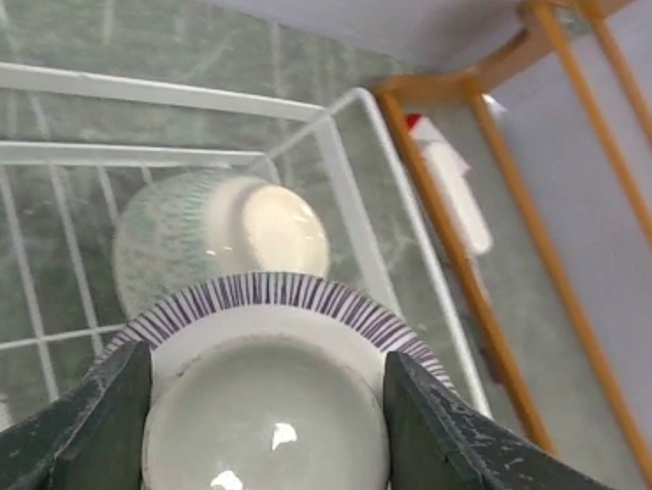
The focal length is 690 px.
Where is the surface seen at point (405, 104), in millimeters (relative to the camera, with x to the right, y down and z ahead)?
(70, -126, 633)

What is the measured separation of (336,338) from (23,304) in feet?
0.763

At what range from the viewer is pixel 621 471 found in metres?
0.676

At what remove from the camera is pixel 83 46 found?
422 mm

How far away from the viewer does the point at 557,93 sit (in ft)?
2.512

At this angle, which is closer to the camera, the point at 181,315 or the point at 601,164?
the point at 181,315

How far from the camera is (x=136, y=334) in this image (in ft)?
0.498

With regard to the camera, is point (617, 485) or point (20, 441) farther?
point (617, 485)

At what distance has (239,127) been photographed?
0.494m

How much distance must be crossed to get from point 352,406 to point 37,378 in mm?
235

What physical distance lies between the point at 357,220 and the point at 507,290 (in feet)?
1.111

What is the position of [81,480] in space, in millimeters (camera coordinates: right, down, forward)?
(-33, 32, 89)

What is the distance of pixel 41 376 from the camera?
1.052ft

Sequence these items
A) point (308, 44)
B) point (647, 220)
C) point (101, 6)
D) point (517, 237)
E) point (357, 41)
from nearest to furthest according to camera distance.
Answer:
1. point (101, 6)
2. point (647, 220)
3. point (308, 44)
4. point (357, 41)
5. point (517, 237)

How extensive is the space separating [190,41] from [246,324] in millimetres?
386

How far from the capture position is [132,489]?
4.69 inches

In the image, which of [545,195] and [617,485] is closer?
[617,485]

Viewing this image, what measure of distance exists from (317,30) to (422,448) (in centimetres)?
54.7

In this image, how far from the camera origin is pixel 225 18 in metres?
0.532

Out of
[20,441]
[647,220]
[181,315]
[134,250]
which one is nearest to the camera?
[20,441]

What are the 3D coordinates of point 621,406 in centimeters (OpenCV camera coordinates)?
(29.3, 16.1, 69.5)

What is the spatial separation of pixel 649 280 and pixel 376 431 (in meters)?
0.647

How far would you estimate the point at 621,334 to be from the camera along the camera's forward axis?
0.720 m
